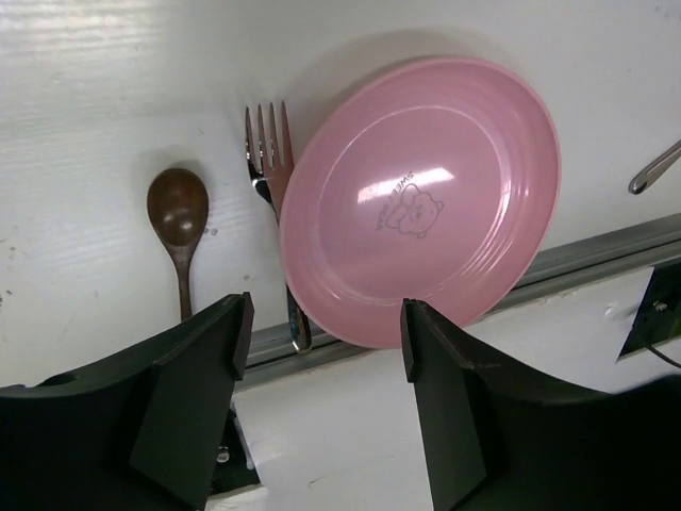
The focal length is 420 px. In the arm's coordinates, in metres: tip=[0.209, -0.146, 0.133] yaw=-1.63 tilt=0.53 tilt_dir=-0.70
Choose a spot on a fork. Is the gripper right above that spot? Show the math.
Fork: at (270, 178)
Where the gripper would land: (264, 199)
Gap right in the image ≈ 0.004 m
Gap up in the image ≈ 0.012 m
Image right, in the arm's axes = (cos(yaw), sin(yaw)) = (cos(-1.63), sin(-1.63)) = (-0.059, -0.998)
Image up, in the arm's axes = (-sin(yaw), cos(yaw)) = (0.998, -0.059)
Move = gap right · image right + gap up · image up = 0.004 · (-0.059, -0.998) + 0.012 · (0.998, -0.059) = (0.012, -0.005) m
New position = tip + move = (0.209, -0.146) + (0.012, -0.005) = (0.221, -0.151) m
Length of the move = √(0.012² + (-0.005)²) = 0.013 m
Lined up (within 0.02 m)? 0.013 < 0.02, so yes
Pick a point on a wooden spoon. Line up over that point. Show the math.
Wooden spoon: at (178, 196)
Where the gripper would land: (264, 199)
Gap right in the image ≈ -0.049 m
Gap up in the image ≈ 0.011 m
Image right, in the arm's axes = (cos(yaw), sin(yaw)) = (cos(-1.63), sin(-1.63)) = (-0.059, -0.998)
Image up, in the arm's axes = (-sin(yaw), cos(yaw)) = (0.998, -0.059)
Move = gap right · image right + gap up · image up = -0.049 · (-0.059, -0.998) + 0.011 · (0.998, -0.059) = (0.014, 0.048) m
New position = tip + move = (0.209, -0.146) + (0.014, 0.048) = (0.223, -0.098) m
Length of the move = √(0.014² + 0.048²) = 0.050 m
Lined up to begin with (within 0.02 m)? 0.050 ≥ 0.02, so no
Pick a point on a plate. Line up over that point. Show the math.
Plate: at (421, 192)
Where the gripper would land: (264, 199)
Gap right in the image ≈ 0.106 m
Gap up in the image ≈ -0.006 m
Image right, in the arm's axes = (cos(yaw), sin(yaw)) = (cos(-1.63), sin(-1.63)) = (-0.059, -0.998)
Image up, in the arm's axes = (-sin(yaw), cos(yaw)) = (0.998, -0.059)
Move = gap right · image right + gap up · image up = 0.106 · (-0.059, -0.998) + (-0.006) · (0.998, -0.059) = (-0.012, -0.105) m
New position = tip + move = (0.209, -0.146) + (-0.012, -0.105) = (0.197, -0.251) m
Length of the move = √((-0.012)² + (-0.105)²) = 0.106 m
Lined up to begin with (within 0.02 m)? 0.106 ≥ 0.02, so no
